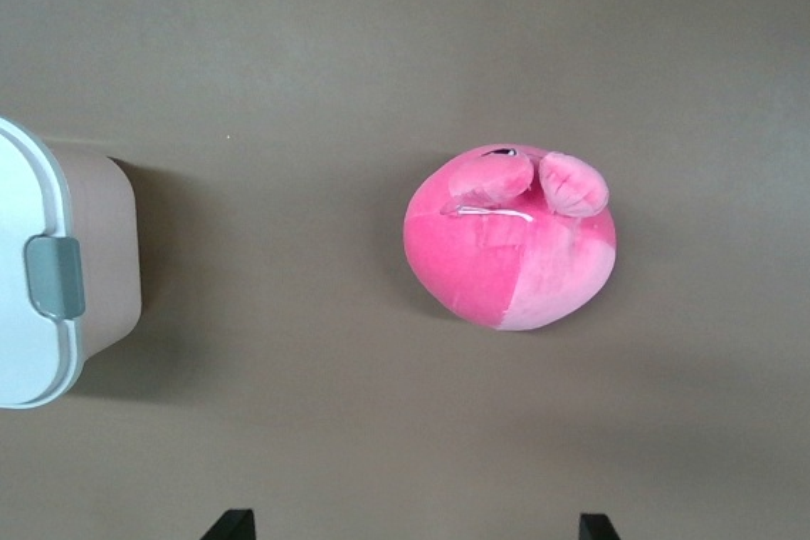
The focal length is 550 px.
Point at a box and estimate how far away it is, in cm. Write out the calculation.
Position in the image: (64, 262)
Opposite edges: (70, 147), (70, 386)
Span in the image = 386 - 147 = 239 px
Actual span ≈ 20.4 cm
Depth = focal length × actual span / span in the image = 550 × 20.4 / 239 = 46.9 cm
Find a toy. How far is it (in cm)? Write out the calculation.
Position in the image: (513, 238)
Opposite edges: (404, 248), (614, 227)
Span in the image = √((614 - 404)² + (248 - 227)²) = 211 px
Actual span ≈ 18.3 cm
Depth = focal length × actual span / span in the image = 550 × 18.3 / 211 = 47.7 cm
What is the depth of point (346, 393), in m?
0.61
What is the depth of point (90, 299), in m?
0.47
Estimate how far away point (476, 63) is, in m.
0.52
